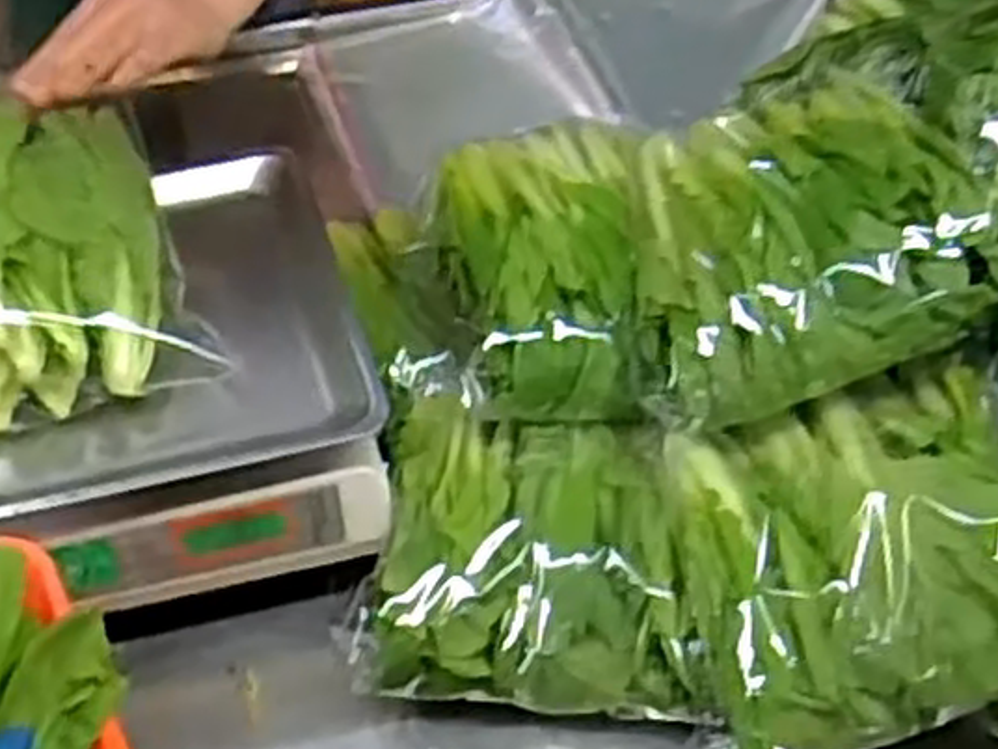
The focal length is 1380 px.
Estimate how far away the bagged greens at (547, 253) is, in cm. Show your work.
Opposite edges: (543, 126), (543, 422)
Real size ≈ 16.4 cm
Size in the image = 422 - 126 = 296 px
Distance from the camera = focal length × real size / size in the image = 1380 × 16.4 / 296 = 76.5 cm
